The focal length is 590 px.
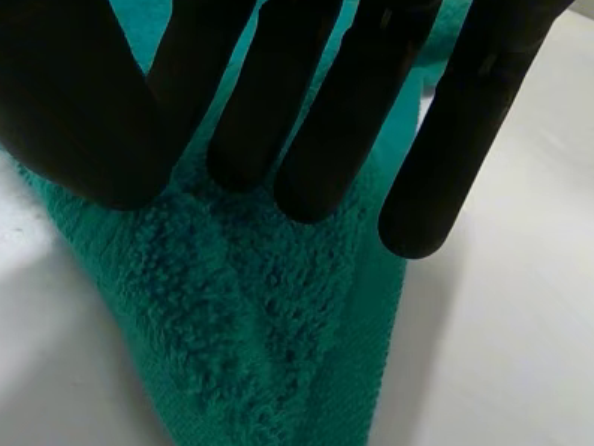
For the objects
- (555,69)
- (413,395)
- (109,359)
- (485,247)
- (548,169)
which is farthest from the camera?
(555,69)

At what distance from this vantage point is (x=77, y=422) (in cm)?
9.9

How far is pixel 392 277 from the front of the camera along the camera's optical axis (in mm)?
159

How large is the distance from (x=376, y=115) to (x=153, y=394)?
0.245ft

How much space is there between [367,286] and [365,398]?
3.5cm

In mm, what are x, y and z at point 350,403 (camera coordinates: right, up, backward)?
(10, -36, -118)

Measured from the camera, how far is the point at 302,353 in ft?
0.393

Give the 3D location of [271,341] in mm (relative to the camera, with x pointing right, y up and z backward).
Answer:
(-5, -24, -119)

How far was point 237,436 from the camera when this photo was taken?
0.329ft

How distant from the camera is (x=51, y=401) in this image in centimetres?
10.0

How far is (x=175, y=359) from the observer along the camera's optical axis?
10.9cm

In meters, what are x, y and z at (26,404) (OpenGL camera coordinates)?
(-0.047, -0.032, -0.098)

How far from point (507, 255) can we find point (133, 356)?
0.418 ft

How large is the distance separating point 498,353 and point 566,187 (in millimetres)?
118

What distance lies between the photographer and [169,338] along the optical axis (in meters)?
0.112

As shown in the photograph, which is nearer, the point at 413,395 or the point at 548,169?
the point at 413,395

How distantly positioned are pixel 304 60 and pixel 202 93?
0.025 metres

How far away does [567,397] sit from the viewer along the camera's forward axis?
0.151 meters

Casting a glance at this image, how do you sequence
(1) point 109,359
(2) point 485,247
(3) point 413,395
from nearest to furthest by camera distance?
(1) point 109,359 → (3) point 413,395 → (2) point 485,247

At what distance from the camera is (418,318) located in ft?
0.504

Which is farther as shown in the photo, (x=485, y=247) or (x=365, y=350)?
(x=485, y=247)

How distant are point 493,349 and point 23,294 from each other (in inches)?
4.48

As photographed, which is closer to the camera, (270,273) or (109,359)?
(109,359)
